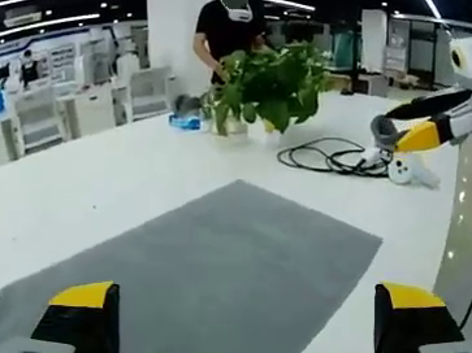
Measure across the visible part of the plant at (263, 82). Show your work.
Real size ≈ 20.5 cm
Opposite edges: (259, 49), (269, 123)
Size in the image = √((269 - 259)² + (123 - 49)²) = 75 px
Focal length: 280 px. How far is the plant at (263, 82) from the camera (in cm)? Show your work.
Depth = focal length · real size / size in the image = 280 · 20.5 / 75 = 76.5 cm
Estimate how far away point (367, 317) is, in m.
0.278
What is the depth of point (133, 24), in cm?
555.1
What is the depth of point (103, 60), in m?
2.954
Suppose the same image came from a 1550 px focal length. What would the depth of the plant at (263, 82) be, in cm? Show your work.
Depth = focal length · real size / size in the image = 1550 · 20.5 / 75 = 423.7 cm
